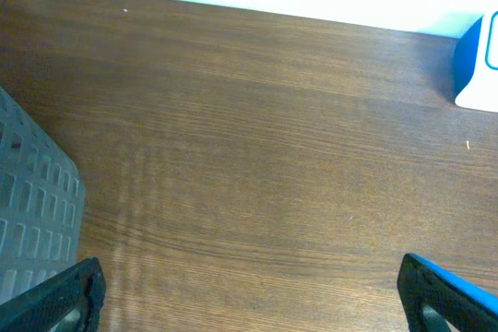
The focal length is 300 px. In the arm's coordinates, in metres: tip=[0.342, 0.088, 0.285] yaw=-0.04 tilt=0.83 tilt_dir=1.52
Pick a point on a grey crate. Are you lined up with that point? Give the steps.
Grey crate: pixel (19, 183)
Spot straight below the gripper: (247, 280)
Error right in the picture ≈ -0.204 m
Error up in the picture ≈ 0.076 m
Picture right, in the arm's axes = (cos(yaw), sin(yaw)) = (cos(-0.04), sin(-0.04)) = (0.999, -0.040)
Picture up, in the arm's axes = (-sin(yaw), cos(yaw)) = (0.040, 0.999)
Move = error right × picture right + error up × picture up = -0.204 × (0.999, -0.040) + 0.076 × (0.040, 0.999) = (-0.201, 0.084) m
Goal = tip + move = (0.342, 0.088) + (-0.201, 0.084) = (0.141, 0.172) m
Distance to move = √((-0.201)² + 0.084²) = 0.218 m
Lined up (within 0.02 m)? 0.218 ≥ 0.02, so no
